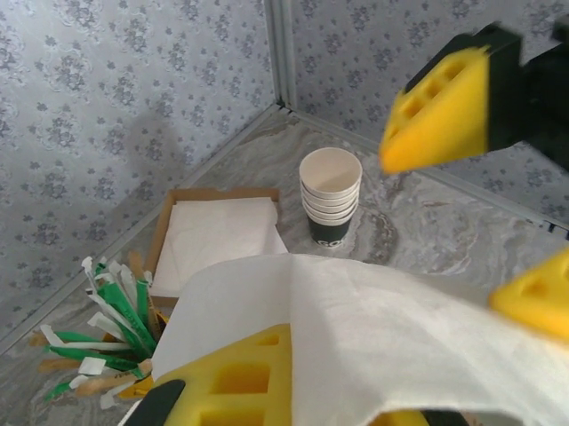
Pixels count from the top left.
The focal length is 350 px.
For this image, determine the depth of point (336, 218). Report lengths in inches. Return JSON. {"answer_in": 20.8}
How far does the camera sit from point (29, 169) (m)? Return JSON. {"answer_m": 0.498}
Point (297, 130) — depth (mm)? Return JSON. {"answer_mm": 815}
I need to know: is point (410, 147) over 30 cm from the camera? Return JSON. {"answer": false}
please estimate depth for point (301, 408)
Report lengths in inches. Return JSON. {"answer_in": 2.2}
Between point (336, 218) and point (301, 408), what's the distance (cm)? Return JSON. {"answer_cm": 47.9}
